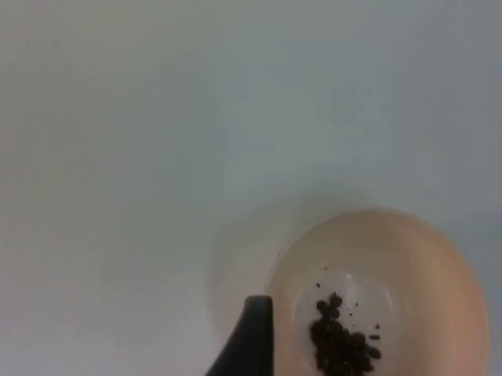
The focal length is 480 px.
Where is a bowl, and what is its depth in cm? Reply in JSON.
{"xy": [403, 281], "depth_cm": 35.2}
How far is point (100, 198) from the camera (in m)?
0.338
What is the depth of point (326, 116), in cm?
37.9
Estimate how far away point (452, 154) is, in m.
0.393
